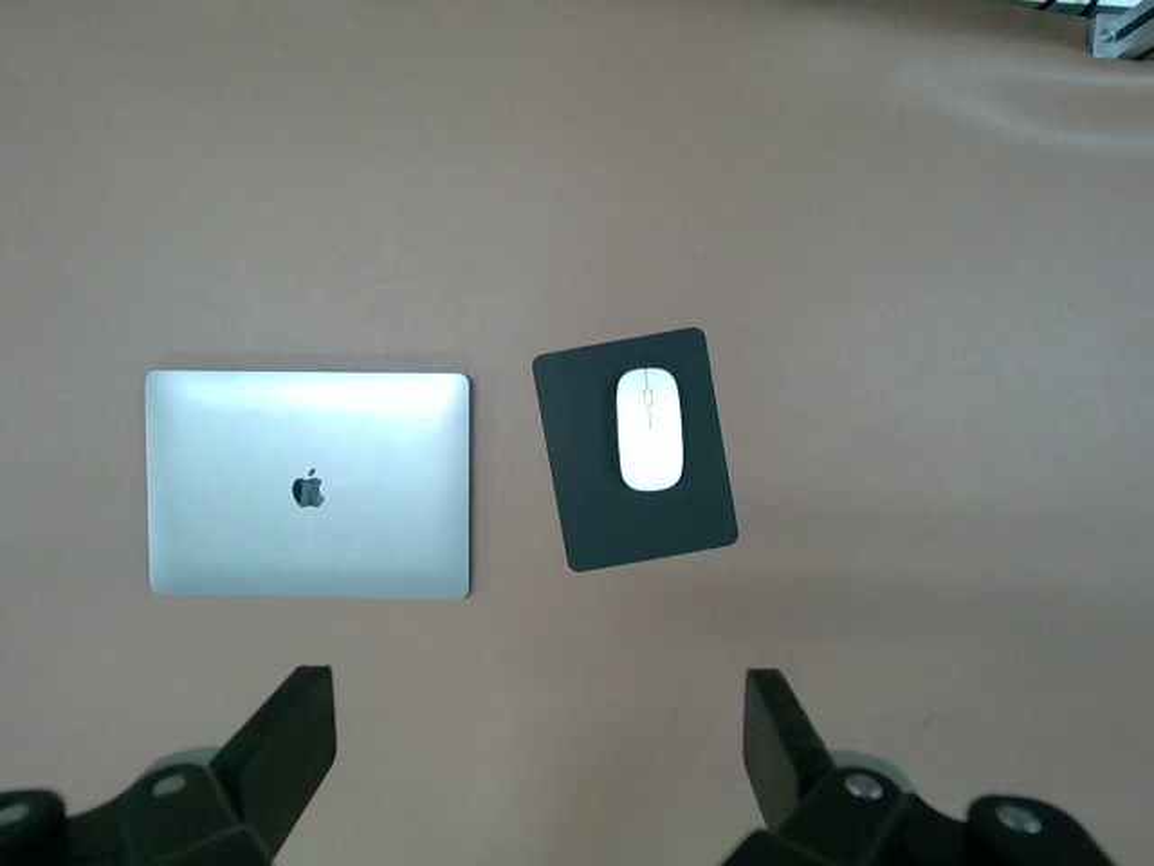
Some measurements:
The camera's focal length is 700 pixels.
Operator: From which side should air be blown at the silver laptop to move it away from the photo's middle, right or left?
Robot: right
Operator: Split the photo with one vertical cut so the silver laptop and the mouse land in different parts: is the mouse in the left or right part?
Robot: right
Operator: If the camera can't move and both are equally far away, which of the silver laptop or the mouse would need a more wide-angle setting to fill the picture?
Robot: the silver laptop
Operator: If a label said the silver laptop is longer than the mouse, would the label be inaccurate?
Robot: no
